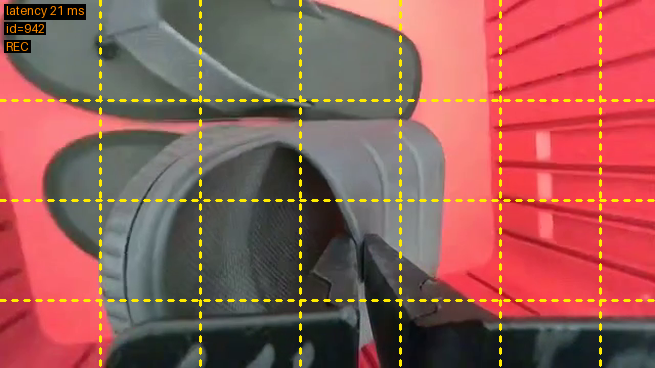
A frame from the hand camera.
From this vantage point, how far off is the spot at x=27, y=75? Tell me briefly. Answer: Somewhere near 213 mm.
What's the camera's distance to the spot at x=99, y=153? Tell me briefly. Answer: Somewhere near 226 mm.
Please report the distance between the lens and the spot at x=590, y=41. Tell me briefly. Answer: Roughly 212 mm.
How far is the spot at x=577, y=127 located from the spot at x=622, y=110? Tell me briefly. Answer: My estimate is 30 mm.
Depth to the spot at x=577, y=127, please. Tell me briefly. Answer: Close to 228 mm.
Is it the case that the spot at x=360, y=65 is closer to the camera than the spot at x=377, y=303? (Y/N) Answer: N.
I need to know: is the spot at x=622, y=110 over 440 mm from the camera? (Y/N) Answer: N.
